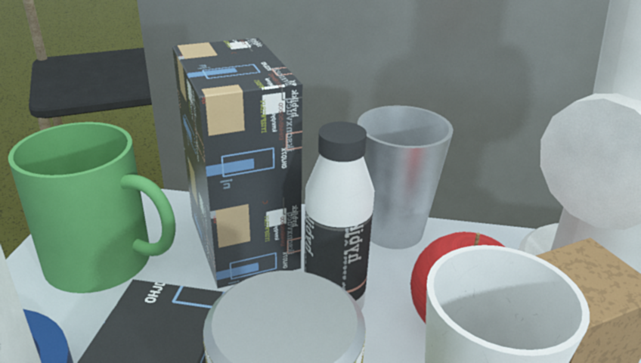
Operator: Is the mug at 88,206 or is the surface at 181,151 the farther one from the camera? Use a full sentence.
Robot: Between the mug at 88,206 and the surface at 181,151, the one lying at greater depth is the surface at 181,151.
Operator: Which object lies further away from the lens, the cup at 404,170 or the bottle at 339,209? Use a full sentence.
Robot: Looking at the cup at 404,170 and the bottle at 339,209, the one further back is the cup.
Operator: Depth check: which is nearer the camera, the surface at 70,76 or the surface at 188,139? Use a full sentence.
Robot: Looking at the surface at 70,76 and the surface at 188,139, what sits nearer the lens is the surface at 188,139.
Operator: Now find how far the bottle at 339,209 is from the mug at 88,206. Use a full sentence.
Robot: Measured in 3D, the distance from the mug at 88,206 to the bottle at 339,209 is 17.4 centimetres.
